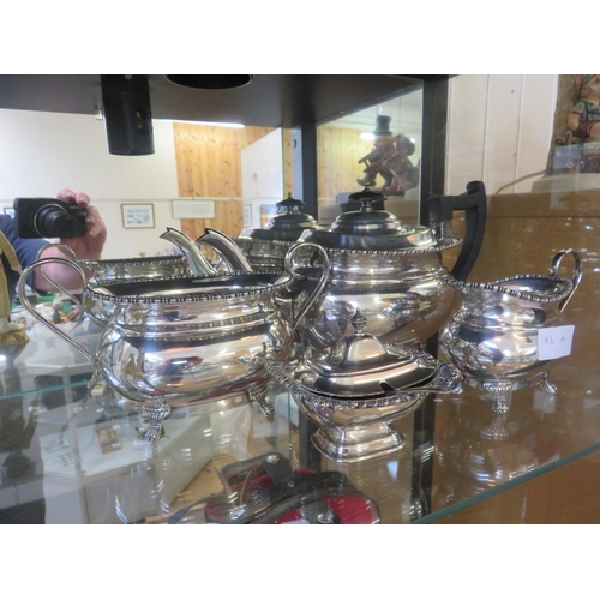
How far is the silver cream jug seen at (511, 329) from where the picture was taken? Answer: Approx. 16.3 inches
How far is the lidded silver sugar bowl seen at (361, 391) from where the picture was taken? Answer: Approx. 14.6 inches
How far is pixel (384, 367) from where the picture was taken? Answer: Approx. 15.0 inches
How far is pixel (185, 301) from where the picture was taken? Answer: Approx. 14.0 inches
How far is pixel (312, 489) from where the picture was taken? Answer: Approx. 14.1 inches
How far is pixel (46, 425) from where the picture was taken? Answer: Approx. 17.1 inches
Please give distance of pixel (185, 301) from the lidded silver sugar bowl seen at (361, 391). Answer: Approx. 5.0 inches
